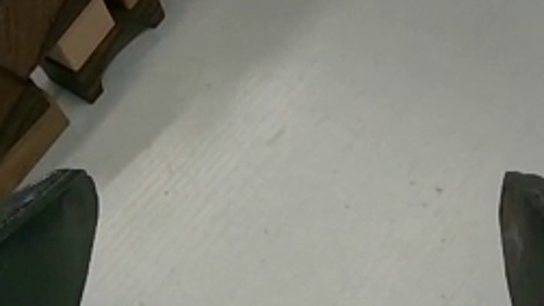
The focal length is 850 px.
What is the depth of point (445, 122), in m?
0.398
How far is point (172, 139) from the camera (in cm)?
40.2
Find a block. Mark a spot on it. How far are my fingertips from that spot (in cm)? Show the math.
Where the fingertips would meet: pixel (293, 191), depth ~ 14.9 cm
Block: pixel (92, 27), depth ~ 38.2 cm
Forward = object depth - fingertip depth = 38.2 - 14.9 = 23.3 cm
Right of the fingertips ~ -9.9 cm
Down from the fingertips ~ -4.7 cm
Straight-line distance = sqrt(forward**2 + right**2 + down**2) = sqrt(23.3**2 + (-9.9)**2 + (-4.7)**2) = 25.7 cm
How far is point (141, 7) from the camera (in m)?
0.411
